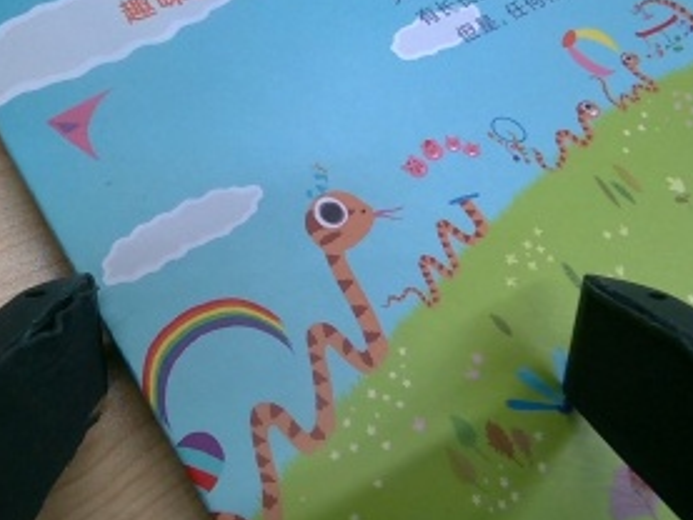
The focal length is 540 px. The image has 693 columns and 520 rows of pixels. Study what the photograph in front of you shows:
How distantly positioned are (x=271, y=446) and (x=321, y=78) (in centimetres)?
7.0

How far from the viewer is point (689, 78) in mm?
130

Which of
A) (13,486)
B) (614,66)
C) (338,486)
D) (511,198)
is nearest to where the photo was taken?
(13,486)

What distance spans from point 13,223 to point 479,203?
0.090 m

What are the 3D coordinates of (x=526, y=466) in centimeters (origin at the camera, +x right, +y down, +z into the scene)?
(2.8, 3.3, 8.9)

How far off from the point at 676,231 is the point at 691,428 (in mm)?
53

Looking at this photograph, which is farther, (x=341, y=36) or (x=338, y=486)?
(x=341, y=36)

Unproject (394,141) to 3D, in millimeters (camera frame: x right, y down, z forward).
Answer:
(9, -23, 106)

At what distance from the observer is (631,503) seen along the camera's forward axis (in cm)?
9.0

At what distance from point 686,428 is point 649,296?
2.0cm

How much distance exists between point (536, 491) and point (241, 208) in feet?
0.218

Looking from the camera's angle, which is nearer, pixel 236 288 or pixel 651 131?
pixel 236 288

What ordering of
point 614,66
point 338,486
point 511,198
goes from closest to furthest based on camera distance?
point 338,486 → point 511,198 → point 614,66

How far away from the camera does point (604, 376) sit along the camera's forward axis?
3.33 inches

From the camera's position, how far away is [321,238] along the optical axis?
0.312ft

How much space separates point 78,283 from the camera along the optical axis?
78mm

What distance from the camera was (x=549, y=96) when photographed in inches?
4.65

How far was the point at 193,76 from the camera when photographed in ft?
0.334

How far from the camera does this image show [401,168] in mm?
104

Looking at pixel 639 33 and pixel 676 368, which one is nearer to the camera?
pixel 676 368

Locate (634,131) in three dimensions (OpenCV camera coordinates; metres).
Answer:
(0.058, -0.026, 0.119)

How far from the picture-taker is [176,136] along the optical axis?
0.097m

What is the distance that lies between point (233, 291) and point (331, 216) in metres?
0.022
